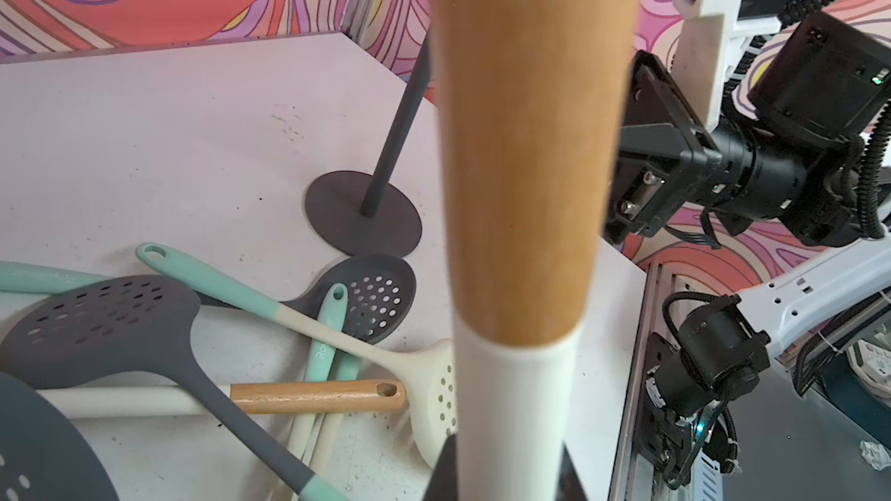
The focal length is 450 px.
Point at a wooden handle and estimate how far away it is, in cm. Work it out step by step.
Location: (365, 394)
Opposite edges: (230, 398), (405, 395)
Apparent size = √((405 - 230)² + (398 - 395)²) = 175 px
Physical size ≈ 11.9 cm
Distance from the camera = focal length × physical size / apparent size = 450 × 11.9 / 175 = 30.6 cm
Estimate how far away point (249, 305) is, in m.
0.350
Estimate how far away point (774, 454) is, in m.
0.602
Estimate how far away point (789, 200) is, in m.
0.303
